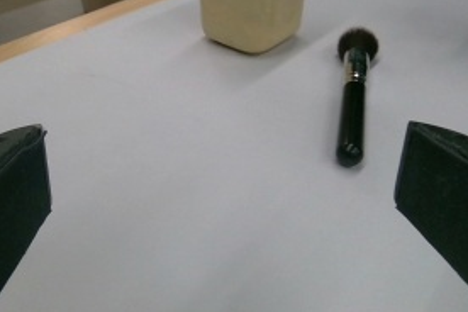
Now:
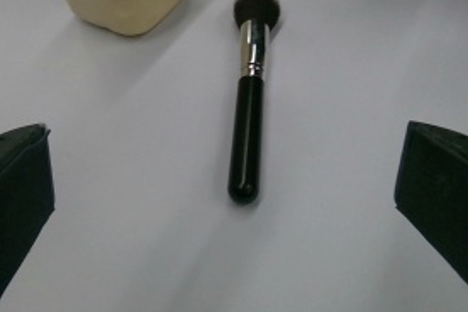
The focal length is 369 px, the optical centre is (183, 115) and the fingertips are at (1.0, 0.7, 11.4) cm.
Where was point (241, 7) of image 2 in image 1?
[346, 39]
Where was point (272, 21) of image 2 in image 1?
[372, 52]
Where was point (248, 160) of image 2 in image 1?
[355, 130]
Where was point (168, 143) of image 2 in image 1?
[281, 122]
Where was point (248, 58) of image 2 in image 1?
[352, 70]
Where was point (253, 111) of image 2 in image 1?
[358, 103]
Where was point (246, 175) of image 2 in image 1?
[353, 142]
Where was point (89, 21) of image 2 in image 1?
[216, 40]
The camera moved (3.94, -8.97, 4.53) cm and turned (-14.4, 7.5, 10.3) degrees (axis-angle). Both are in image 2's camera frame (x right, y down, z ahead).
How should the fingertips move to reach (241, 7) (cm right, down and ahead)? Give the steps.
In image 1: (346, 39)
Lens distortion: small
Without the rotation = (346, 39) rotated by (14.4, -7.5, -10.3) degrees = (279, -85)
Shift in y = -85 - 7 = -92 px
Pixels from centre = -85 - 115 = -200 px
Depth = (focal length × move down - pixels from centre × move ahead) / shift = (369 × (-8.97) - (-200) × 4.53) / (-92) = (-3309.93 - (-906)) / (-92) = -2403.93 / (-92) = 26.1 cm
Right of the camera = (x - centre x) × depth / focal length = (241 - 183) × 26.1 / 369 = 4.1 cm
Down from the camera = (y - centre y) × depth / focal length = (7 - 115) × 26.1 / 369 = -7.6 cm
From the fingertips = (right, down, depth) - fingertips = (4.1, -7.6, 26.1) - (1.0, 0.7, 11.4) = (3.1, -8.3, 14.7) cm
Between the fingers? no
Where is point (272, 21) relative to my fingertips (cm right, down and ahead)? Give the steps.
In image 1: (372, 52)
Lens distortion: small
Without the rotation = (372, 52) rotated by (14.4, -7.5, -10.3) degrees = (305, -74)
Shift in y = -74 - 21 = -95 px
Pixels from centre = -74 - 115 = -189 px
Depth = (focal length × move down - pixels from centre × move ahead) / shift = (369 × (-8.97) - (-189) × 4.53) / (-95) = (-3309.93 - (-856.17)) / (-95) = -2453.76 / (-95) = 25.8 cm
Right of the camera = (x - centre x) × depth / focal length = (272 - 183) × 25.8 / 369 = 6.2 cm
Down from the camera = (y - centre y) × depth / focal length = (21 - 115) × 25.8 / 369 = -6.6 cm
From the fingertips = (right, down, depth) - fingertips = (6.2, -6.6, 25.8) - (1.0, 0.7, 11.4) = (5.2, -7.3, 14.4) cm
Between the fingers? no
